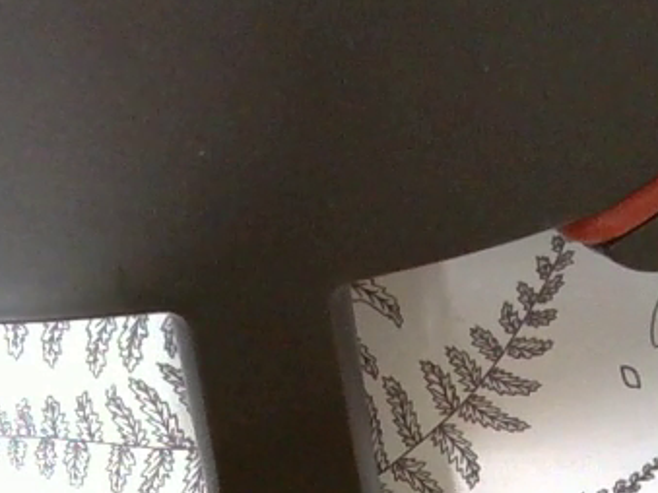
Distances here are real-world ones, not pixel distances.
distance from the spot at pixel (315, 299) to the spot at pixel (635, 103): 3.7 centimeters
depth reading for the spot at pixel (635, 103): 7.5 centimeters
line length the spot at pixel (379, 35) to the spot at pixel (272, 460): 4.5 centimeters
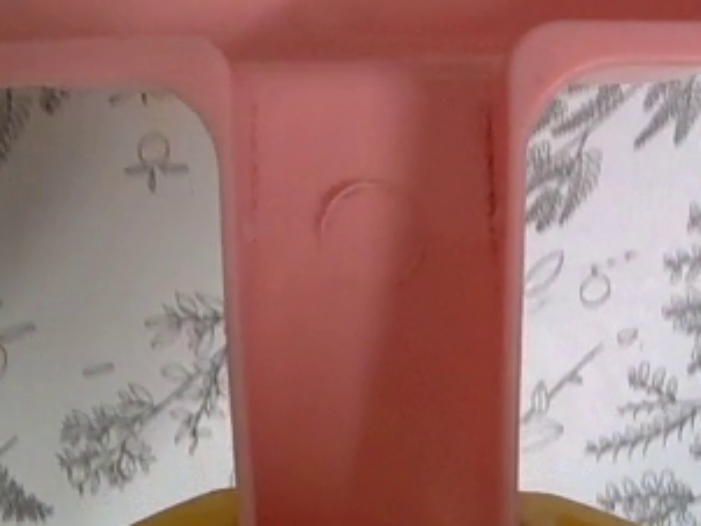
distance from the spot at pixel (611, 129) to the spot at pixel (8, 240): 11.8 centimeters
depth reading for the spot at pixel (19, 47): 7.2 centimeters
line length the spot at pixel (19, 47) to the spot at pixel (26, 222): 10.7 centimeters
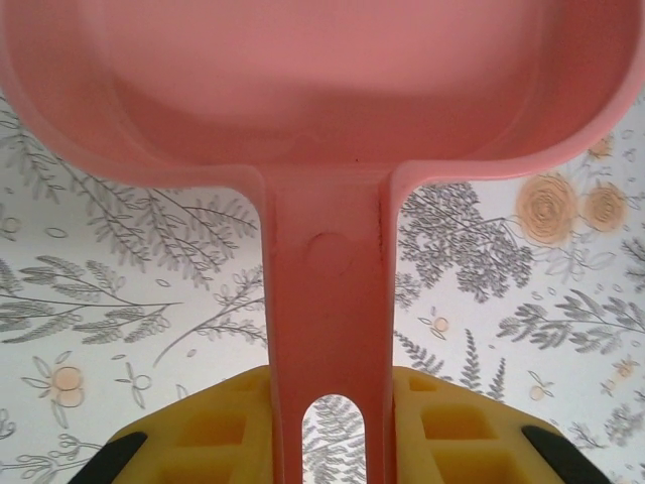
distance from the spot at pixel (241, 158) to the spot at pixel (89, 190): 9.8 centimeters
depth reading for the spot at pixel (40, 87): 8.0 centimeters
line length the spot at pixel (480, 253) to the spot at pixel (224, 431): 17.6 centimeters
